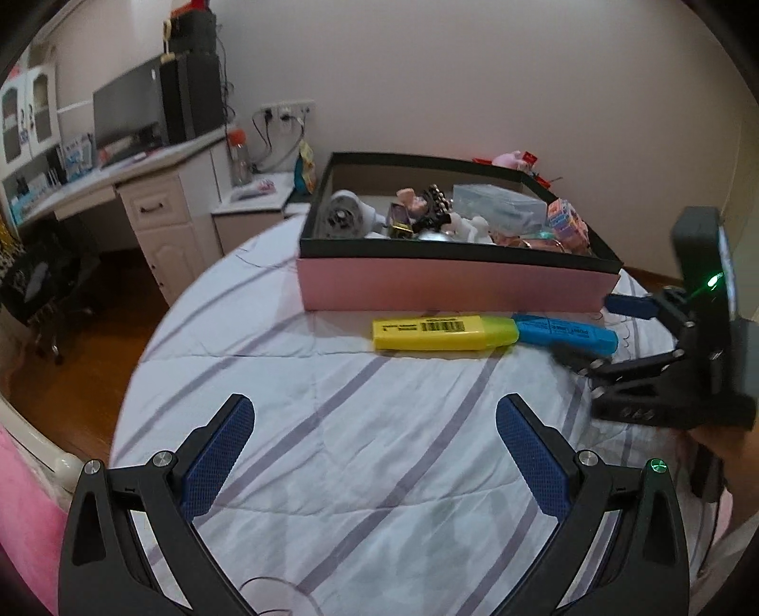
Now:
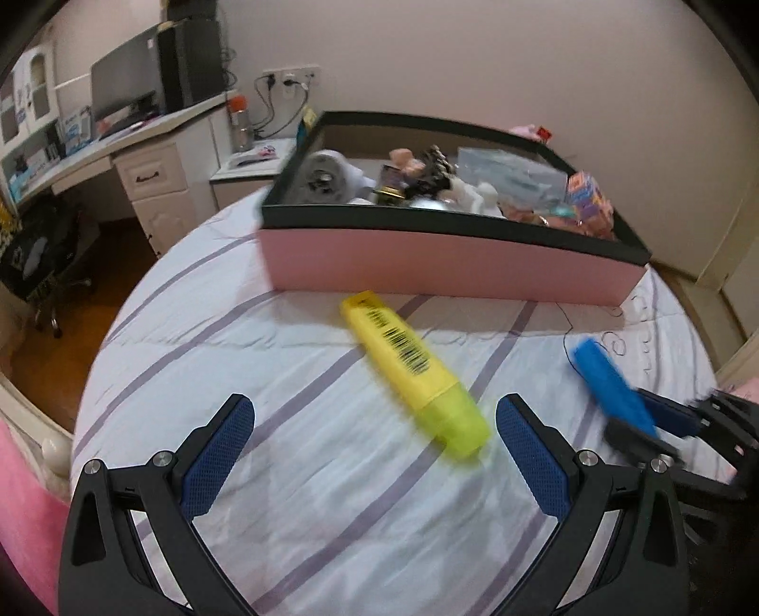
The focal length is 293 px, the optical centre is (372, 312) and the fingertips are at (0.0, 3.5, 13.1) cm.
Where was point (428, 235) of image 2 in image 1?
[434, 261]
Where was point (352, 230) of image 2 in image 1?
[373, 259]
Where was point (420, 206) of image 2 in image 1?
[426, 238]
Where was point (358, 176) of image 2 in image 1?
[372, 213]
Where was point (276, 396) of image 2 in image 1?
[320, 393]
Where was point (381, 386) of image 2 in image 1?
[406, 381]
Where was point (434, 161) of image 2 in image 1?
[435, 199]
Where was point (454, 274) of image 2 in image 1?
[456, 292]
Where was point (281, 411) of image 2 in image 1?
[325, 405]
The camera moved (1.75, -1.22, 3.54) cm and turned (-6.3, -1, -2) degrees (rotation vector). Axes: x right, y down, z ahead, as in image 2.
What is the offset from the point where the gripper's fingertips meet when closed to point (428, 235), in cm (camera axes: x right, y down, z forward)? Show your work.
Match in image 1: (434, 261)
Lens distortion: too large to triangulate
Depth: about 14.4 cm
Right of the camera: about 2.9 cm
Down from the camera: about -3.9 cm
From the fingertips = (right, down, depth) - fingertips = (2.9, -3.9, 14.4) - (0.0, 3.5, 13.1) = (2.9, -7.4, 1.3) cm
Is that point where the fingertips would close? no
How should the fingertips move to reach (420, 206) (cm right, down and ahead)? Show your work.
Match in image 1: (426, 238)
Lens distortion: small
With the camera's turn undone = (426, 238) rotated by (6.3, 1, 2) degrees = (437, 204)
Shift in x = 437 - 420 = 17 px
Pixels from centre = 437 - 372 = 65 px
Depth = (focal length * move right - pixels from centre * move ahead) / shift = (293 * 1.75 - 65 * 3.54) / 17 = (512.75 - 230.1) / 17 = 282.65 / 17 = 16.6 cm
Right of the camera: about 2.9 cm
Down from the camera: about -6.3 cm
From the fingertips = (right, down, depth) - fingertips = (2.9, -6.3, 16.6) - (0.0, 3.5, 13.1) = (2.9, -9.8, 3.5) cm
Is that point where the fingertips would close? no
